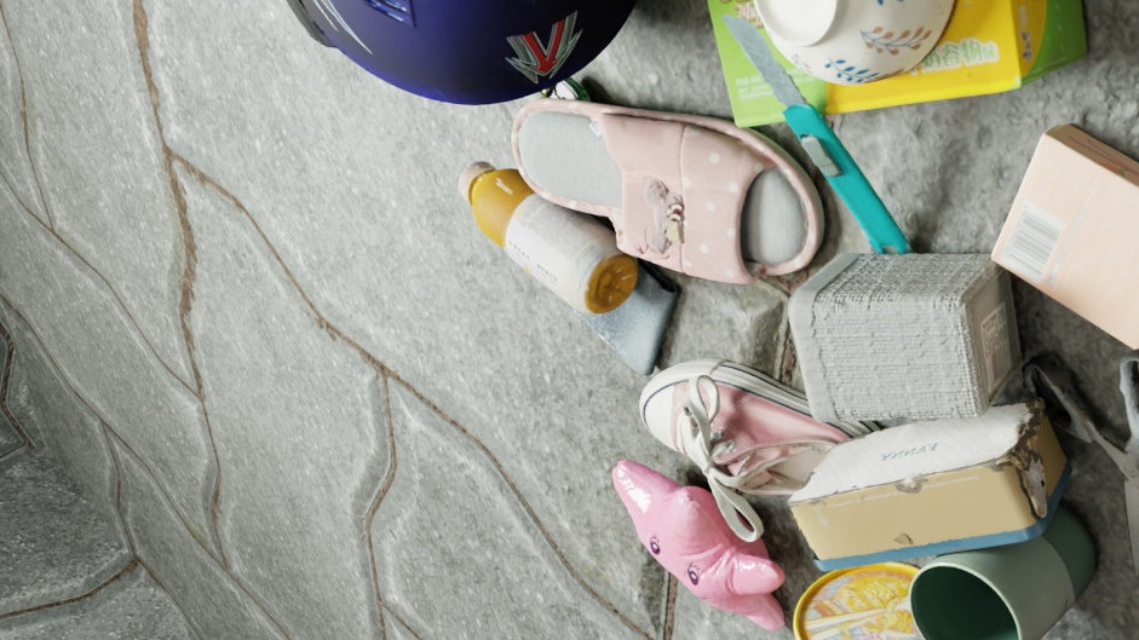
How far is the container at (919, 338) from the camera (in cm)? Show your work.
Opposite edges: (793, 338), (1019, 338)
Real size parallel to the image plane ≈ 14.0 cm
Apparent size = 1019 - 793 = 226 px
Focal length ≈ 1110 px
Distance from the camera = focal length × real size / apparent size = 1110 × 14.0 / 226 = 68.8 cm
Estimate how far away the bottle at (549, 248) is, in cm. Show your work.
Opposite edges: (461, 174), (628, 299)
Real size parallel to the image plane ≈ 17.2 cm
Apparent size = √((628 - 461)² + (299 - 174)²) = 209 px
Distance from the camera = focal length × real size / apparent size = 1110 × 17.2 / 209 = 91.3 cm
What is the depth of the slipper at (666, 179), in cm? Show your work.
Opposite edges: (514, 159), (823, 220)
Real size parallel to the image plane ≈ 23.0 cm
Apparent size = √((823 - 514)² + (220 - 159)²) = 315 px
Distance from the camera = focal length × real size / apparent size = 1110 × 23.0 / 315 = 81.0 cm
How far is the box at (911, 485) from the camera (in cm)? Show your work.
Opposite edges: (791, 515), (1067, 459)
Real size parallel to the image plane ≈ 18.1 cm
Apparent size = √((1067 - 791)² + (515 - 459)²) = 282 px
Distance from the camera = focal length × real size / apparent size = 1110 × 18.1 / 282 = 71.2 cm
